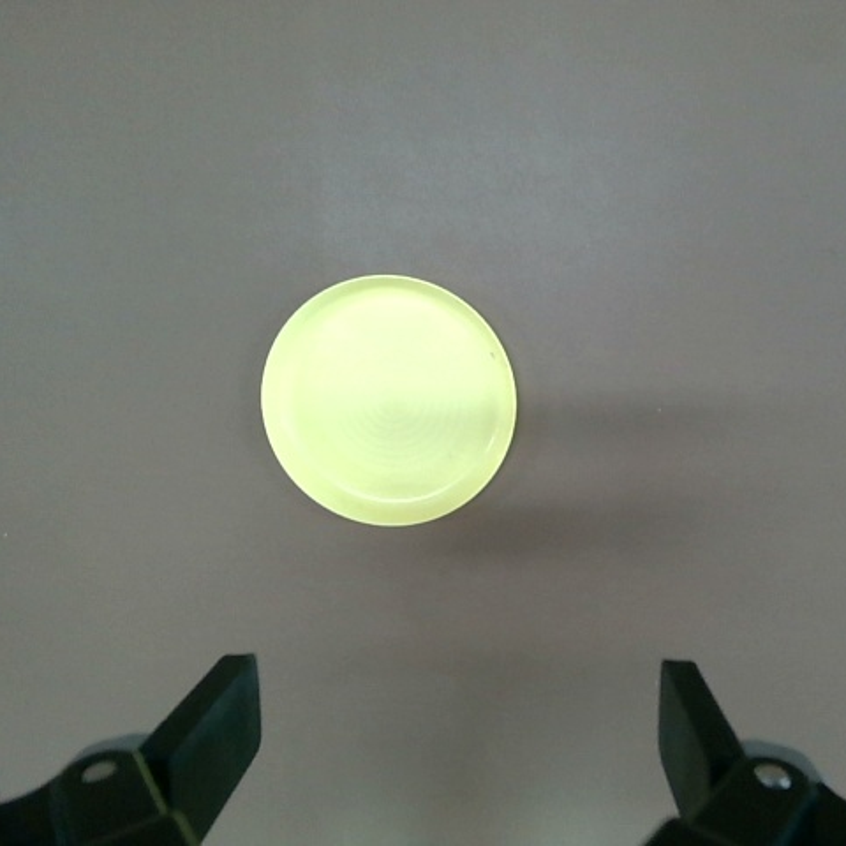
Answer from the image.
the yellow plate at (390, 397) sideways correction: 7.5 cm to the left
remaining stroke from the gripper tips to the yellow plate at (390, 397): 35.4 cm
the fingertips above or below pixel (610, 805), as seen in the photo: above
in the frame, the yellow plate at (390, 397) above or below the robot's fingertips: above
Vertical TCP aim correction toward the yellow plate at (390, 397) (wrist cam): up
